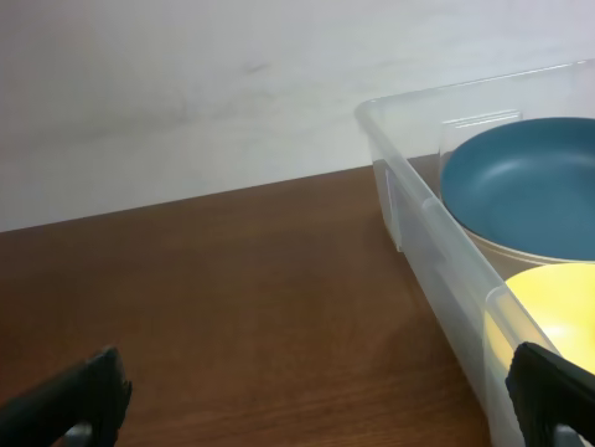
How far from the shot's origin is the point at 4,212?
65.3cm

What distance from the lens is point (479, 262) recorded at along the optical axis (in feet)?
0.562

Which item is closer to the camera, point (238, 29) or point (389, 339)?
point (389, 339)

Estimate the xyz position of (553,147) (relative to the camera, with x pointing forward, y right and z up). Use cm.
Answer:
(39.4, 26.2, 7.8)

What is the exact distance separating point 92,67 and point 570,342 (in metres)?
0.613

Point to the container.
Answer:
(420,224)

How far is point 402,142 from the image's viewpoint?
44.1cm

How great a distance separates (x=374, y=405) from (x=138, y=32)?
52.2 cm

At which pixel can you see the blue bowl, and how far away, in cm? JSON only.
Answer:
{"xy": [575, 186], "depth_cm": 37.4}

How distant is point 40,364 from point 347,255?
30.8 cm

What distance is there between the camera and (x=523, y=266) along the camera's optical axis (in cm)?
28.3

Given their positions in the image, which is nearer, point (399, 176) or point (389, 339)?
point (399, 176)

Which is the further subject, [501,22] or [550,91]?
[501,22]

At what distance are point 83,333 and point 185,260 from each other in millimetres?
129

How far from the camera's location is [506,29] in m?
0.533

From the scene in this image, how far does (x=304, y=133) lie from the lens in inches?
23.54

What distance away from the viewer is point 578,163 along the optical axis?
15.02 inches

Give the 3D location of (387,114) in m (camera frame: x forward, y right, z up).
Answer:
(0.425, 0.096, 0.116)

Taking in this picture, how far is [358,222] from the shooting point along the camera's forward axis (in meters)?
0.483
